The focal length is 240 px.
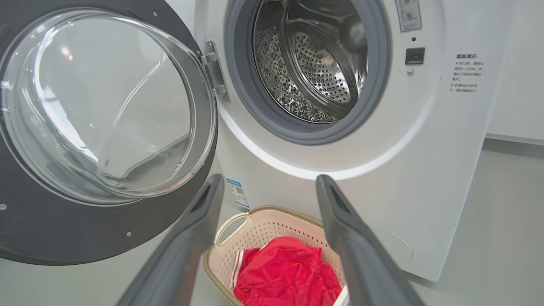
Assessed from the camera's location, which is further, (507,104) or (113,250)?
(507,104)

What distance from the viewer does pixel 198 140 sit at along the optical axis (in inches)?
18.03

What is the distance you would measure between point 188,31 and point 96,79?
0.218m

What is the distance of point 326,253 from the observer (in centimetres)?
52.5

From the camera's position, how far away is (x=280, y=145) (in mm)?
559

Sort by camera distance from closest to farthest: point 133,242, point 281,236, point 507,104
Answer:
1. point 133,242
2. point 281,236
3. point 507,104

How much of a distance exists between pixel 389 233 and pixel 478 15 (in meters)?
0.385

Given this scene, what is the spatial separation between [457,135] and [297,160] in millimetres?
293

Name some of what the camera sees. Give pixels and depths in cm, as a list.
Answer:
- basket (261, 230): 59.4 cm

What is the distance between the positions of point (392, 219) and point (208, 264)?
1.277 feet

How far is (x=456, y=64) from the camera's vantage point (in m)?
0.306

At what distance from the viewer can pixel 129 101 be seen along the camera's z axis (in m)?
0.353

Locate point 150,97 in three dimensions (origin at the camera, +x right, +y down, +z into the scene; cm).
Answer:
(-19.6, -8.9, 37.9)

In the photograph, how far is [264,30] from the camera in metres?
0.528

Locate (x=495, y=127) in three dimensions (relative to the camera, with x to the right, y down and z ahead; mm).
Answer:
(774, -87, 839)

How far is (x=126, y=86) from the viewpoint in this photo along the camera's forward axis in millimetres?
349

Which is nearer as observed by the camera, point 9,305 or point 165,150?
point 165,150

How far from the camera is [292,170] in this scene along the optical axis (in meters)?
0.556
